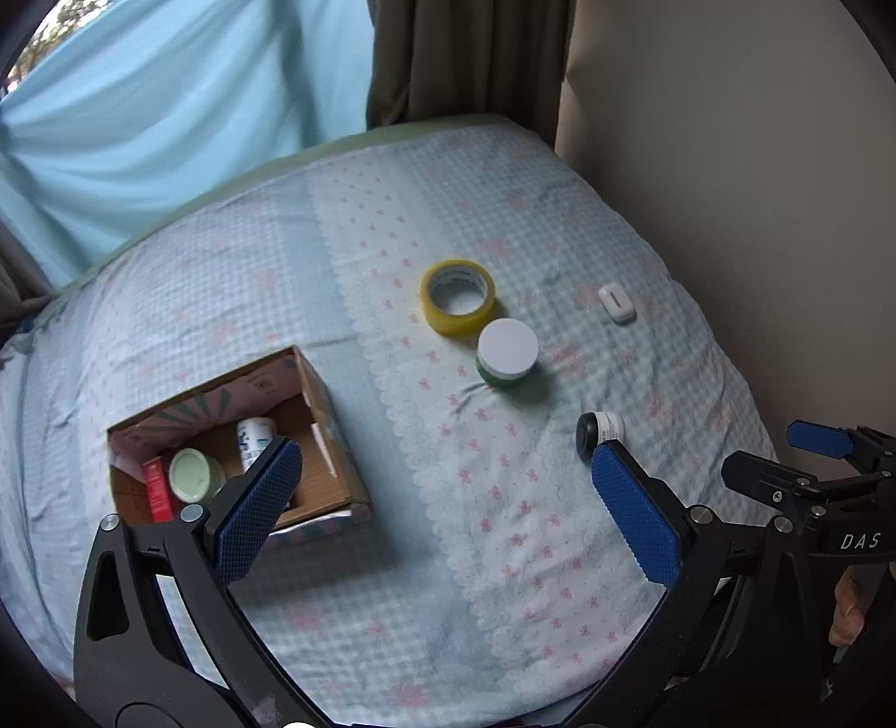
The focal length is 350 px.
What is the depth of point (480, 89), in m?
0.695
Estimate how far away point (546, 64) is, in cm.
61.1
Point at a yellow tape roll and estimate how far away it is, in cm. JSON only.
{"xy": [449, 274], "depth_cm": 46.3}
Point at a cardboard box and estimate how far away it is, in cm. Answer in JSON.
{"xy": [281, 387], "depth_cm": 36.8}
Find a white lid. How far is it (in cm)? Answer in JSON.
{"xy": [508, 345], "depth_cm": 38.3}
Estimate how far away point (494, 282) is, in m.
0.480
